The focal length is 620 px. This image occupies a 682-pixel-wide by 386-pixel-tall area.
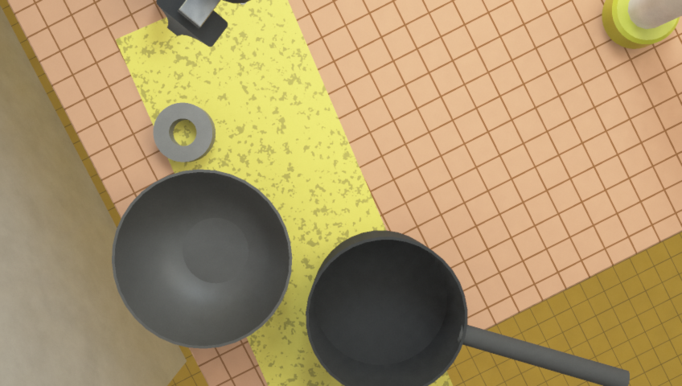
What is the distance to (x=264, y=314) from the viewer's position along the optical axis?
2.250ft

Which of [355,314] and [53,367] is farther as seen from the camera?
[53,367]

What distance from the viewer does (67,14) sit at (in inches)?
28.89

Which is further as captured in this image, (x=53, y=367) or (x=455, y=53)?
(x=53, y=367)

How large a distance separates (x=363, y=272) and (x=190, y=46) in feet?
1.10

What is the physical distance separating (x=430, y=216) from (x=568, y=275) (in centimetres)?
18.0

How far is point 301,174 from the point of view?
74.0 cm

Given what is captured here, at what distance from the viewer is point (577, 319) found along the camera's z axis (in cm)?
160.6

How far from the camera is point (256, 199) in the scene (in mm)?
699

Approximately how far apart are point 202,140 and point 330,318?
259mm

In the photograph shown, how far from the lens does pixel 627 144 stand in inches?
29.20

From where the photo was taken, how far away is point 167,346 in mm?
1537

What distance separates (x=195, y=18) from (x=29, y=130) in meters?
1.19

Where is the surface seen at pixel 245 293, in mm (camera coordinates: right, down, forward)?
(-112, 119, 730)

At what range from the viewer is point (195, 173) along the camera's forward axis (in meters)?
0.67

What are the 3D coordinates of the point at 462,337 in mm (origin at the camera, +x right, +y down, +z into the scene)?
(128, 151, 652)

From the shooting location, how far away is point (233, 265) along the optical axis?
2.428ft

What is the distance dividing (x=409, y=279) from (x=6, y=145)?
0.93 metres

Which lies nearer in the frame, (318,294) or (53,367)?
(318,294)

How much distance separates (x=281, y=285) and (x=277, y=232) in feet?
0.20

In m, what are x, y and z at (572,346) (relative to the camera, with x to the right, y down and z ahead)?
(0.598, 0.398, 1.608)
